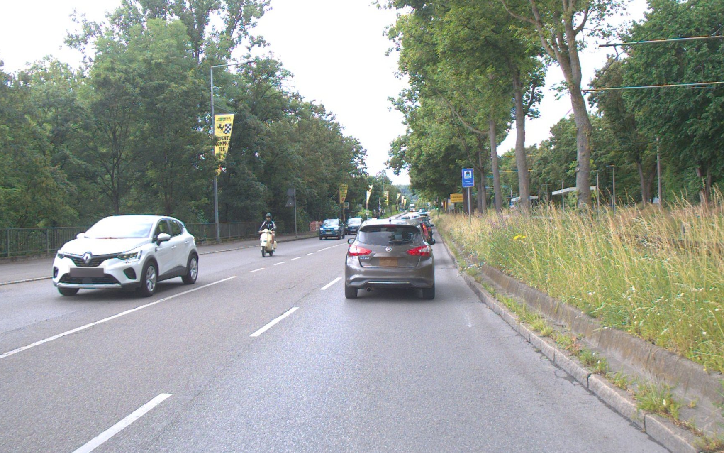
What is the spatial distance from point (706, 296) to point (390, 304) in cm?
665

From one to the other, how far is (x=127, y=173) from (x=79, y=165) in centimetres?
406

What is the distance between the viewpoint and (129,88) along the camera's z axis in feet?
114

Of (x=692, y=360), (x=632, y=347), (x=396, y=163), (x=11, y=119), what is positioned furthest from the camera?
(x=396, y=163)

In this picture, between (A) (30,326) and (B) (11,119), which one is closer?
(A) (30,326)

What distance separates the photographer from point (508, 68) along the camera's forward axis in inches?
830

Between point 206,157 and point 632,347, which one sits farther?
point 206,157

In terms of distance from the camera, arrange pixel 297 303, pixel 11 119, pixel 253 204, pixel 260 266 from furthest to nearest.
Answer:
pixel 253 204, pixel 11 119, pixel 260 266, pixel 297 303

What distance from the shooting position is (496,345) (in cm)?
820

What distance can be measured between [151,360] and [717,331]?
550 cm

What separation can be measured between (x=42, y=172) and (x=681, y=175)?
1447 inches

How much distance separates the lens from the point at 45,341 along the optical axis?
822 centimetres

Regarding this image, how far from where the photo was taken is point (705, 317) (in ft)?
18.1

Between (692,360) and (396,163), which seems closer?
(692,360)

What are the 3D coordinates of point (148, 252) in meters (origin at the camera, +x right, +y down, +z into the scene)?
(-4.24, 0.49, 13.25)

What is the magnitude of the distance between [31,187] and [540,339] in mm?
26561

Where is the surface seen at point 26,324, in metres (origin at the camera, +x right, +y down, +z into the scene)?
(-4.81, 1.34, 9.55)

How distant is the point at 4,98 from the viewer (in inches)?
1013

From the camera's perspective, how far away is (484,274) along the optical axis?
53.0ft

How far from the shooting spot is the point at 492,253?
1542 centimetres

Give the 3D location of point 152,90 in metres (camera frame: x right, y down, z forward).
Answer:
(-11.40, -7.05, 36.34)

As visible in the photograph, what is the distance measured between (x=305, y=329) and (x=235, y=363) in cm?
236

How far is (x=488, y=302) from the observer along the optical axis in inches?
489
